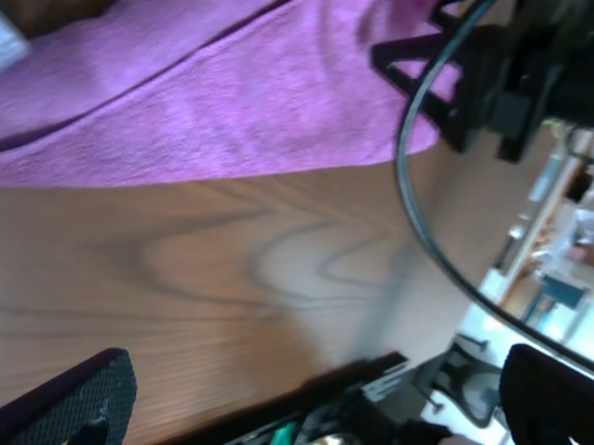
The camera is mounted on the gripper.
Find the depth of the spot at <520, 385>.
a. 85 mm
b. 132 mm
a. 85 mm
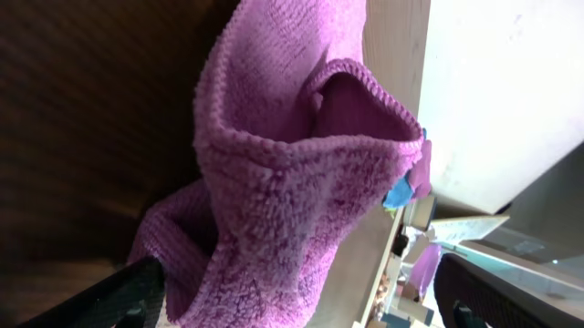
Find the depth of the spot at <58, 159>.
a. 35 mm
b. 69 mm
b. 69 mm
